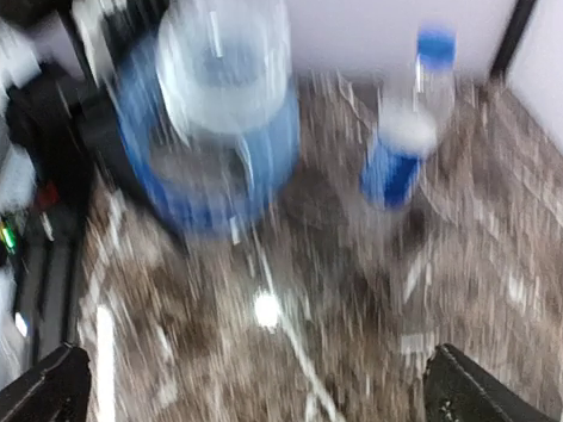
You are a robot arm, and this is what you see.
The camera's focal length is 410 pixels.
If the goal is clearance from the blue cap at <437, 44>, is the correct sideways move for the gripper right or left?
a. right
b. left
b. left
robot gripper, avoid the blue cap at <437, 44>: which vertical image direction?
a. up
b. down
b. down
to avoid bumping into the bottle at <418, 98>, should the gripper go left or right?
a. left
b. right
a. left
